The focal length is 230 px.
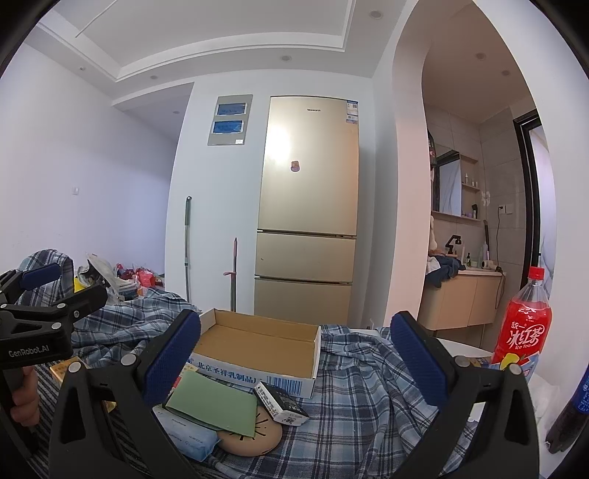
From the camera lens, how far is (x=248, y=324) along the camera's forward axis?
46.4 cm

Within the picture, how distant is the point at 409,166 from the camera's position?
1201mm

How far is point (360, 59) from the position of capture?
136.9cm

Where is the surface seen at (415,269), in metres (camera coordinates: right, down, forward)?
(0.743, 0.140, 1.229)

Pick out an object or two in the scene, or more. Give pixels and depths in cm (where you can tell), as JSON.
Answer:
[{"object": "small black-and-white box", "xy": [282, 404], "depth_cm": 21.1}, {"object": "tan round disc", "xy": [254, 439], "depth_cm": 16.8}, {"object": "green card", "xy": [214, 404], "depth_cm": 19.6}, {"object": "blue tissue pack", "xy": [188, 435]}, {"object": "red iced-tea bottle", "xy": [523, 324]}]

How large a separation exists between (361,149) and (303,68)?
959 mm

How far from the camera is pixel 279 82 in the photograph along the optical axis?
5.386 feet

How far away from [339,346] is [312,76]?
211.4 cm

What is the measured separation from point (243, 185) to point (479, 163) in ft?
7.411

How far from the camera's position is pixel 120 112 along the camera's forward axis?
1962mm

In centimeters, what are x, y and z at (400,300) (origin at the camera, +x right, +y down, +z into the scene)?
(65.4, 33.1, 124.5)

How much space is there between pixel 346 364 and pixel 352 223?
2.935ft

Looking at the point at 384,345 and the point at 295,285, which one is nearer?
the point at 384,345

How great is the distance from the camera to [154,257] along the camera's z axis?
318.5 cm

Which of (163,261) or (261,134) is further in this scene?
(163,261)

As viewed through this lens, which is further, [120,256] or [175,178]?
[120,256]

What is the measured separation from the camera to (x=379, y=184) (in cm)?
155.9

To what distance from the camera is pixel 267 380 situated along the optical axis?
27.3cm
